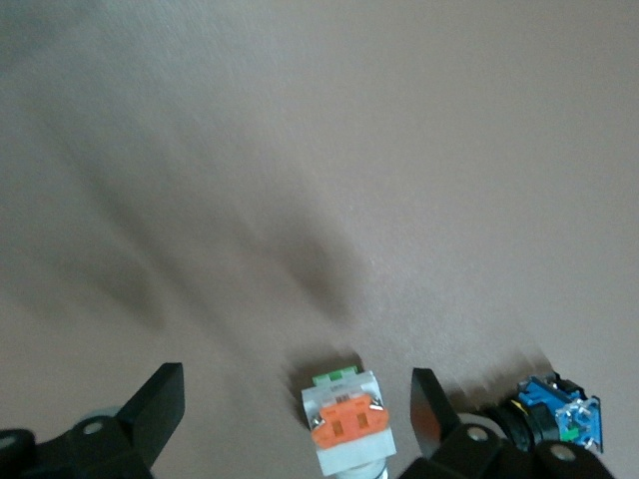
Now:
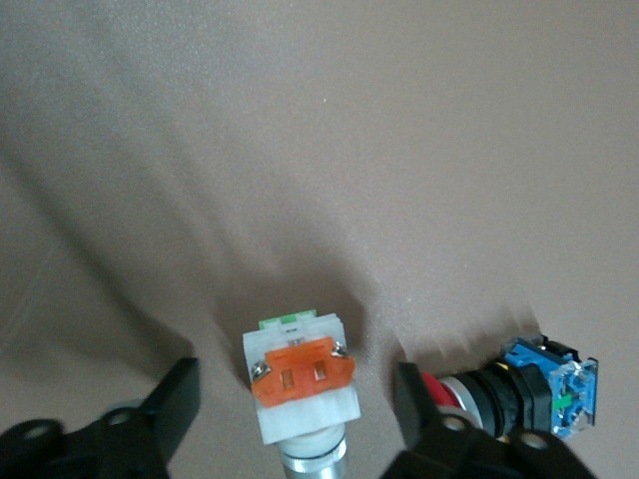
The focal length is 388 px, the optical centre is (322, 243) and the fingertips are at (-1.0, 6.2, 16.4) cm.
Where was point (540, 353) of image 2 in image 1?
[550, 392]
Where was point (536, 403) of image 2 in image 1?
[545, 437]
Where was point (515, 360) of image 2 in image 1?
[526, 399]
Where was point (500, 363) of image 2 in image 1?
[514, 401]
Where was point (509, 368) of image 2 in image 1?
[522, 406]
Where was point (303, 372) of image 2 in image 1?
[349, 422]
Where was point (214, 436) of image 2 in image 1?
[285, 468]
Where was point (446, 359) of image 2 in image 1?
[469, 398]
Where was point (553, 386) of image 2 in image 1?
[560, 422]
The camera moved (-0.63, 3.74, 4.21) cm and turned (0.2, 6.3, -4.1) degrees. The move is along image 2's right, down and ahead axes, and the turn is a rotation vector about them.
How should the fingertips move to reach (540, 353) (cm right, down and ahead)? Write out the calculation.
In image 1: (550, 392)
Lens distortion: small
Corrected for the turn = (550, 392) rotated by (-0.2, -6.3, 4.1) degrees = (486, 399)
Shift in x = 486 - 540 = -54 px
Pixels from centre = 486 - 322 = 164 px
Depth = (focal length * move right - pixels from centre * move ahead) / shift = (388 * (-0.63) - 164 * 4.21) / (-54) = (-244.44 - 690.44) / (-54) = -934.88 / (-54) = 17.3 cm
Right of the camera = (x - centre x) * depth / focal length = (540 - 322) * 17.3 / 388 = 9.7 cm
Down from the camera = (y - centre y) * depth / focal length = (353 - 243) * 17.3 / 388 = 4.9 cm
From the fingertips = (right, down, depth) - fingertips = (9.7, 4.9, 17.3) - (-1.0, 6.2, 16.4) = (10.7, -1.3, 0.9) cm
Between the fingers? no
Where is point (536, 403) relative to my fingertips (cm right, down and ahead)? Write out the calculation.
In image 1: (545, 437)
Lens distortion: small
Corrected for the turn = (545, 437) rotated by (-0.2, -6.3, 4.1) degrees = (478, 442)
Shift in x = 478 - 536 = -58 px
Pixels from centre = 478 - 322 = 156 px
Depth = (focal length * move right - pixels from centre * move ahead) / shift = (388 * (-0.63) - 156 * 4.21) / (-58) = (-244.44 - 656.76) / (-58) = -901.2 / (-58) = 15.5 cm
Right of the camera = (x - centre x) * depth / focal length = (536 - 322) * 15.5 / 388 = 8.5 cm
Down from the camera = (y - centre y) * depth / focal length = (403 - 243) * 15.5 / 388 = 6.4 cm
From the fingertips = (right, down, depth) - fingertips = (8.5, 6.4, 15.5) - (-1.0, 6.2, 16.4) = (9.5, 0.2, -0.9) cm
Between the fingers? no
